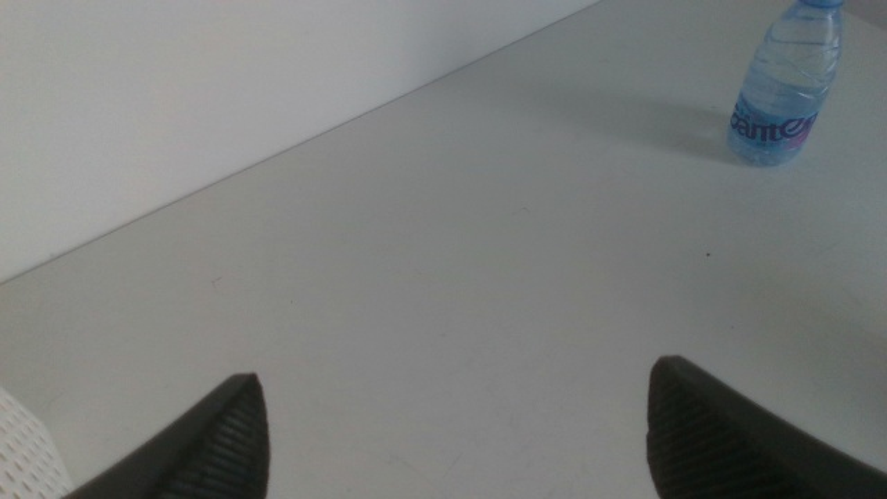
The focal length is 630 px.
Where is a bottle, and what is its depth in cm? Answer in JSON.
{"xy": [790, 76], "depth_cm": 48.2}
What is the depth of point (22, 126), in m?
0.504
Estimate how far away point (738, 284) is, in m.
0.494
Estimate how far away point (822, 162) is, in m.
0.566
